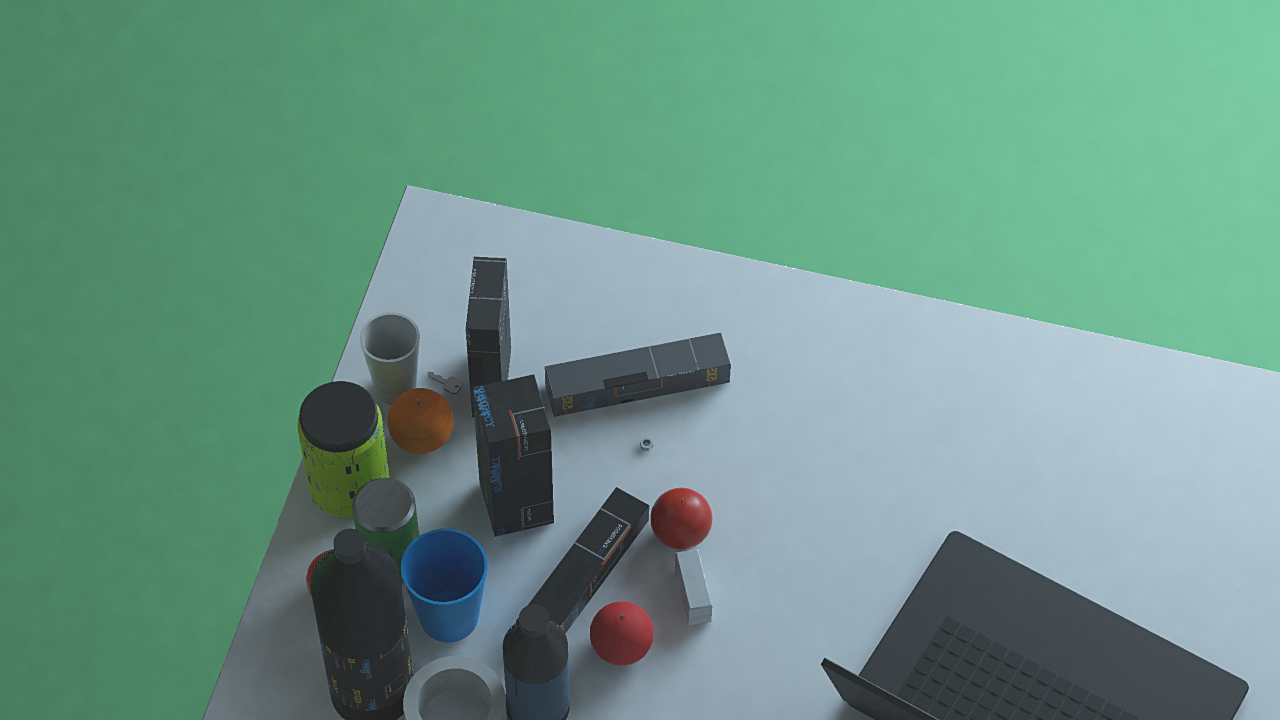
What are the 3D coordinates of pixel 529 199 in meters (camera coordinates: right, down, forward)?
(-0.170, -0.247, 4.201)

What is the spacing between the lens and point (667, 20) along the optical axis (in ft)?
14.444

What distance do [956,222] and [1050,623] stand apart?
1389 millimetres

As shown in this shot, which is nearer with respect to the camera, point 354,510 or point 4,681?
point 354,510

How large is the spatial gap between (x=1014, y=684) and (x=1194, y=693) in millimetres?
188

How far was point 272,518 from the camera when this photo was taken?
388.5 cm

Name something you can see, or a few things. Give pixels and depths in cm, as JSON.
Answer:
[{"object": "box", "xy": [592, 558], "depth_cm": 289.9}, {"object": "cup", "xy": [391, 354], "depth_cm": 303.9}]

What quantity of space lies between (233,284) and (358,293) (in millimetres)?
190

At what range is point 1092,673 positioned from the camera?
2.855m

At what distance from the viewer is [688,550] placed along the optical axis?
290.2 cm

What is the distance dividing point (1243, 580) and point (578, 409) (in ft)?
2.451

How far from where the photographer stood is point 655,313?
10.220ft

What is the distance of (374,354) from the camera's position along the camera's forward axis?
3021 millimetres

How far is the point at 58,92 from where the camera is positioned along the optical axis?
4.308m

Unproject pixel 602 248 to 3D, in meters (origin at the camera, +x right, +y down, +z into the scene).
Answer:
(-0.044, -0.129, 3.165)

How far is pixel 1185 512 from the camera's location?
2.977m

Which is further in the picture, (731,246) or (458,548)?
(731,246)
